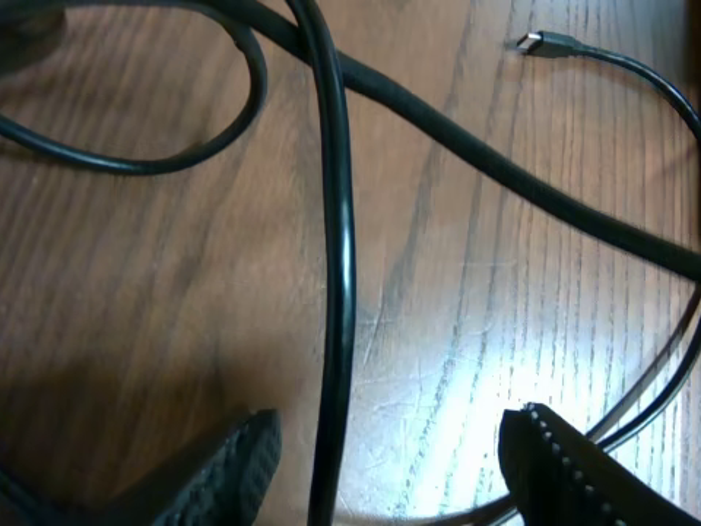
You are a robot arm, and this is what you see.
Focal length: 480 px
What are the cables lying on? A brown wooden surface
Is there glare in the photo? Yes, at the lower right
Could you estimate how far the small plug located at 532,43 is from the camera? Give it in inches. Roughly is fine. Seen from the camera, the small plug located at 532,43 lies at a depth of 8 inches.
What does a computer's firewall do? Filters network traffic
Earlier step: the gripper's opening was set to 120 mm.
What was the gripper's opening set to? The gripper's opening was set to 120 mm.
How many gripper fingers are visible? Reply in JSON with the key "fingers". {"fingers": 2}
